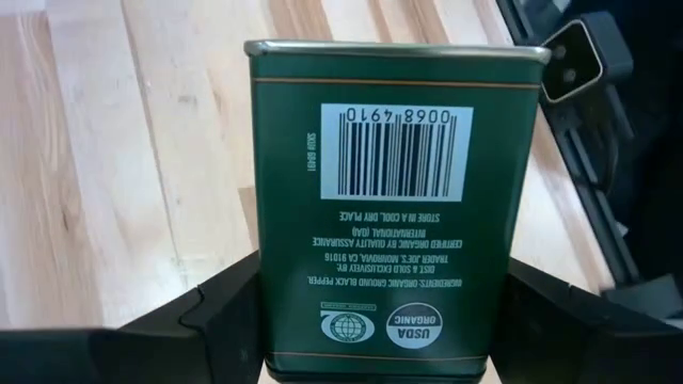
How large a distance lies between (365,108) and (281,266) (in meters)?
0.038

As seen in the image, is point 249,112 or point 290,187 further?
point 249,112

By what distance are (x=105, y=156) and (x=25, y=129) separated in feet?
0.155

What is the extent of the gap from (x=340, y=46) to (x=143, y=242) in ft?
0.616

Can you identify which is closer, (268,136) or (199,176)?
(268,136)

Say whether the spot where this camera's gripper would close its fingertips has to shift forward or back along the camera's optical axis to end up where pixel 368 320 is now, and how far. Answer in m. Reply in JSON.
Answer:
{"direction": "back", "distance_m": 0.031}

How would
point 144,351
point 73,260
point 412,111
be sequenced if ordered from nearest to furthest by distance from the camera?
point 144,351
point 412,111
point 73,260

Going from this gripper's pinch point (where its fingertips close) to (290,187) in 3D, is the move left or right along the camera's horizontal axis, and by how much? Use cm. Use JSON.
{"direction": "left", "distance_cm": 2.1}

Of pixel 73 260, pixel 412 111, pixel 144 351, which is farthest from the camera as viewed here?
pixel 73 260

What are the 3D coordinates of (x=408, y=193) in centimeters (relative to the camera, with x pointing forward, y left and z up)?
(6.9, -1.3, 0.0)

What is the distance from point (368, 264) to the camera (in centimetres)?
7.4

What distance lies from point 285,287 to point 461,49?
0.060 metres

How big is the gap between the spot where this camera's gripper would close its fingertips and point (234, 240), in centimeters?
12.4

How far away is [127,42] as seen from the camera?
222 mm

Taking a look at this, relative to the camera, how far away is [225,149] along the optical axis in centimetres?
21.8

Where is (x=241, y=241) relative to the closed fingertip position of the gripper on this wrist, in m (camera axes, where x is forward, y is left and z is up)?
(0.098, 0.071, -0.009)

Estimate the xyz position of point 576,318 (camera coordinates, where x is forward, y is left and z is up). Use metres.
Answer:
(0.061, -0.041, -0.022)

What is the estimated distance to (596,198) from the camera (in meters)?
0.254

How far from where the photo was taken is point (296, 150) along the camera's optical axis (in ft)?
0.219

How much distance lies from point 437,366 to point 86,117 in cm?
23.6

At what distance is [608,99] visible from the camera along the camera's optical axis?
22.3cm

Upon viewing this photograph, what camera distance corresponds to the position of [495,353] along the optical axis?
8.6 cm

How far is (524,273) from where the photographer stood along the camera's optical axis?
0.266ft

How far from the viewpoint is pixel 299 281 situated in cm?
7.6

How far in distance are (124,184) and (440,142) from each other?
0.667ft

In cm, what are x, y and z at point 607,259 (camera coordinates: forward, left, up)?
(24.5, -18.9, -4.6)
